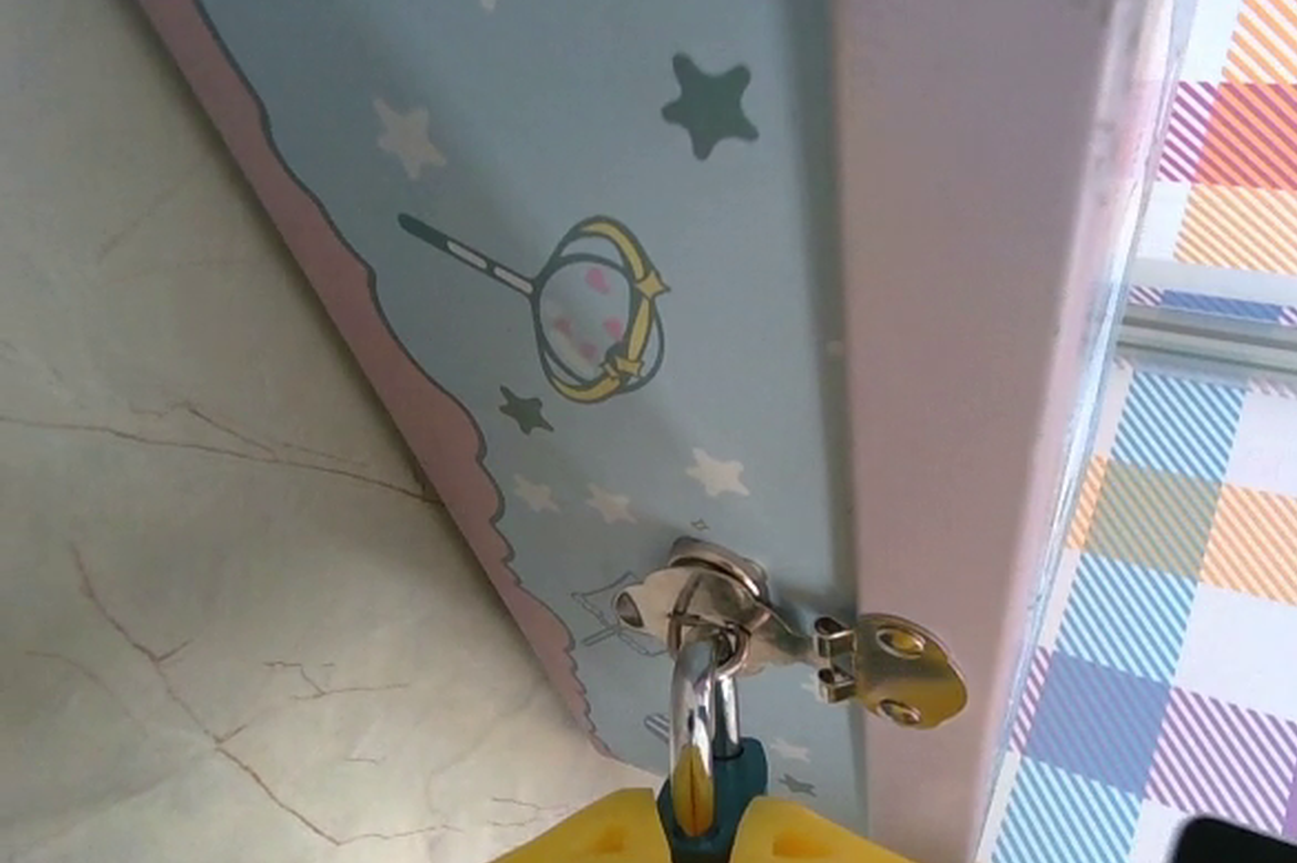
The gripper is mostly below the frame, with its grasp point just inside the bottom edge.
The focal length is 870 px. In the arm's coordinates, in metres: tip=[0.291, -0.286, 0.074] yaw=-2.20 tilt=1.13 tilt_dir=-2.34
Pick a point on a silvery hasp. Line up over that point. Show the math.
Silvery hasp: pixel (886, 662)
Where the gripper would land: (322, 694)
Gap right in the image ≈ 0.020 m
Gap up in the image ≈ 0.015 m
Image right, in the arm's axes = (cos(yaw), sin(yaw)) = (cos(-2.20), sin(-2.20)) = (-0.589, -0.808)
Image up, in the arm's axes = (-sin(yaw), cos(yaw)) = (0.808, -0.589)
Move = gap right * image right + gap up * image up = 0.020 * (-0.589, -0.808) + 0.015 * (0.808, -0.589) = (0.000, -0.025) m
Target = tip + move = (0.291, -0.286) + (0.000, -0.025) = (0.291, -0.311) m
Length of the move = sqrt(0.000^2 + (-0.025)^2) = 0.025 m
Lined up before moving (within 0.02 m)? 0.025 >= 0.02, so no
